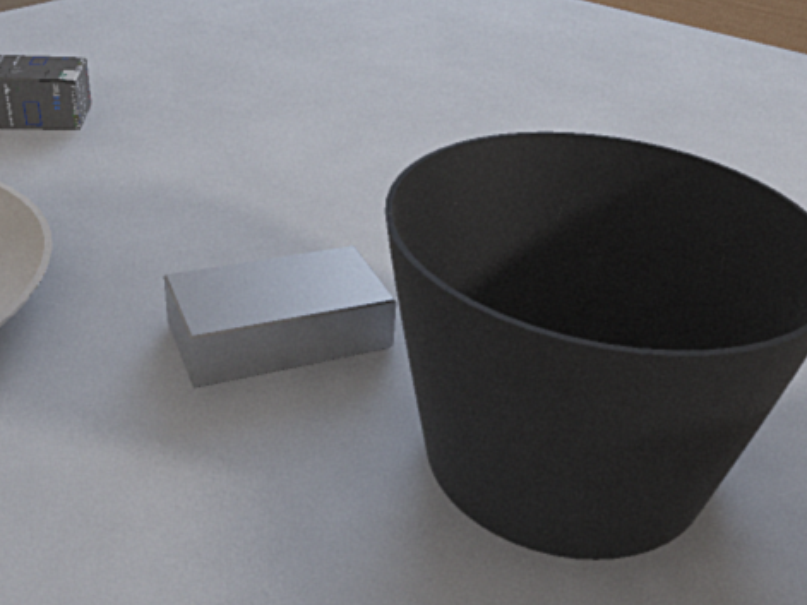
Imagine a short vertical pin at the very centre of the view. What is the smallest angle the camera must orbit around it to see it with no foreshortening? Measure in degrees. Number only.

33

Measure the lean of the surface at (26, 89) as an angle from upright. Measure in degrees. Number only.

1

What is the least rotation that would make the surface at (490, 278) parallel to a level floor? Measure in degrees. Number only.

78

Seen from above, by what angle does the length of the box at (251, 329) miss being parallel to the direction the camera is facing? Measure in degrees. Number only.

64

